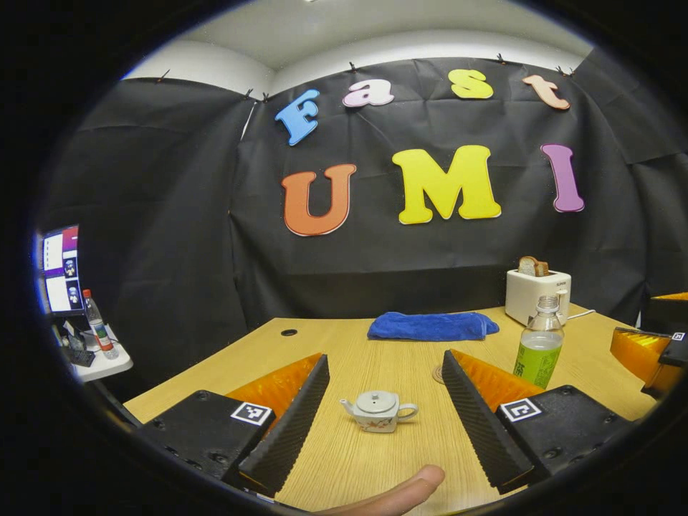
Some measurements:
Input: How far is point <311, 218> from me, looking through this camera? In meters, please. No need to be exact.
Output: about 0.80 m
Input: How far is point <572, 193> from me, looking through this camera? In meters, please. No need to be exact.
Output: about 0.42 m
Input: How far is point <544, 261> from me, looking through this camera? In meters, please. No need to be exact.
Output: about 0.51 m
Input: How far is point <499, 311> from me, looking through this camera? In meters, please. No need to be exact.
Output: about 0.56 m
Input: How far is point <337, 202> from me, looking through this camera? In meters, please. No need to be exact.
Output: about 0.77 m
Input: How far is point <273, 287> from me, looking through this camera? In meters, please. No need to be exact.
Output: about 0.86 m
